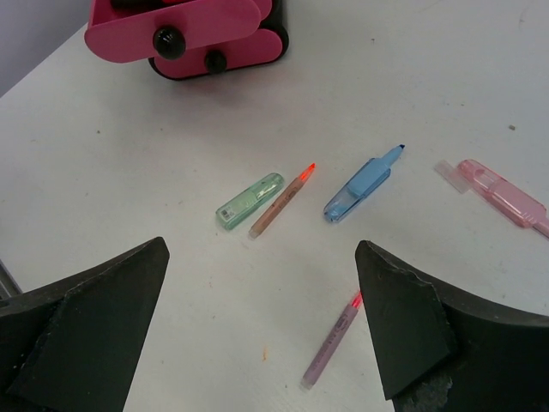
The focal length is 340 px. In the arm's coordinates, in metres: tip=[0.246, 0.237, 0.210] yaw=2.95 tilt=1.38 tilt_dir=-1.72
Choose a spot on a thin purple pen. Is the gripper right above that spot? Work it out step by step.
Thin purple pen: at (344, 322)
Going straight down, the gripper lands at: (314, 323)
Gap right in the image ≈ 0.029 m
Gap up in the image ≈ -0.002 m
Image right, in the arm's axes = (cos(yaw), sin(yaw)) = (cos(2.95), sin(2.95)) = (-0.982, 0.190)
Image up, in the arm's axes = (-sin(yaw), cos(yaw)) = (-0.190, -0.982)
Move = gap right × image right + gap up × image up = 0.029 × (-0.982, 0.190) + (-0.002) × (-0.190, -0.982) = (-0.028, 0.007) m
New position = tip + move = (0.246, 0.237) + (-0.028, 0.007) = (0.218, 0.244) m
Length of the move = √((-0.028)² + 0.007²) = 0.029 m
Lined up (within 0.02 m)? 0.029 ≥ 0.02, so no
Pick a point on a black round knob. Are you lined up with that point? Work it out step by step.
Black round knob: at (168, 40)
Going straight down, the gripper lands at: (314, 323)
Gap right in the image ≈ -0.103 m
Gap up in the image ≈ 0.227 m
Image right, in the arm's axes = (cos(yaw), sin(yaw)) = (cos(2.95), sin(2.95)) = (-0.982, 0.190)
Image up, in the arm's axes = (-sin(yaw), cos(yaw)) = (-0.190, -0.982)
Move = gap right × image right + gap up × image up = -0.103 × (-0.982, 0.190) + 0.227 × (-0.190, -0.982) = (0.058, -0.242) m
New position = tip + move = (0.246, 0.237) + (0.058, -0.242) = (0.304, -0.005) m
Length of the move = √(0.058² + (-0.242)²) = 0.249 m
Lined up (within 0.02 m)? 0.249 ≥ 0.02, so no
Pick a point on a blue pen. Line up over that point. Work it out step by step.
Blue pen: at (374, 172)
Going straight down, the gripper lands at: (314, 323)
Gap right in the image ≈ 0.074 m
Gap up in the image ≈ 0.146 m
Image right, in the arm's axes = (cos(yaw), sin(yaw)) = (cos(2.95), sin(2.95)) = (-0.982, 0.190)
Image up, in the arm's axes = (-sin(yaw), cos(yaw)) = (-0.190, -0.982)
Move = gap right × image right + gap up × image up = 0.074 × (-0.982, 0.190) + 0.146 × (-0.190, -0.982) = (-0.100, -0.129) m
New position = tip + move = (0.246, 0.237) + (-0.100, -0.129) = (0.146, 0.108) m
Length of the move = √((-0.100)² + (-0.129)²) = 0.163 m
Already lined up (within 0.02 m)? 0.163 ≥ 0.02, so no
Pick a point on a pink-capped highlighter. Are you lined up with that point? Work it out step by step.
Pink-capped highlighter: at (521, 208)
Going straight down, the gripper lands at: (314, 323)
Gap right in the image ≈ 0.199 m
Gap up in the image ≈ 0.093 m
Image right, in the arm's axes = (cos(yaw), sin(yaw)) = (cos(2.95), sin(2.95)) = (-0.982, 0.190)
Image up, in the arm's axes = (-sin(yaw), cos(yaw)) = (-0.190, -0.982)
Move = gap right × image right + gap up × image up = 0.199 × (-0.982, 0.190) + 0.093 × (-0.190, -0.982) = (-0.213, -0.054) m
New position = tip + move = (0.246, 0.237) + (-0.213, -0.054) = (0.033, 0.183) m
Length of the move = √((-0.213)² + (-0.054)²) = 0.220 m
Lined up (within 0.02 m)? 0.220 ≥ 0.02, so no
